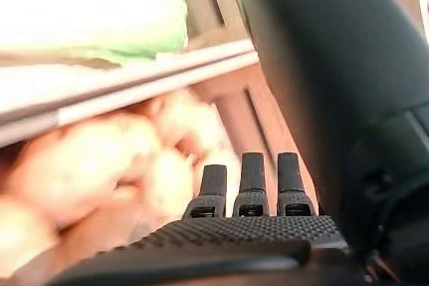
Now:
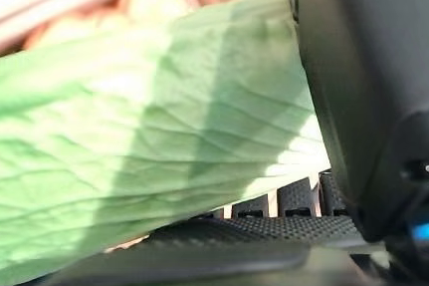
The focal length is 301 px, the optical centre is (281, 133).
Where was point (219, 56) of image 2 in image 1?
out of view
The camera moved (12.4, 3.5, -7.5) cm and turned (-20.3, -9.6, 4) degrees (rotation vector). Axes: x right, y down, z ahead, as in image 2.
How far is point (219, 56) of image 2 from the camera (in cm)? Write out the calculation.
Match in image 1: out of view, so can't triangulate
Depth by eye ≈ 9.8 cm
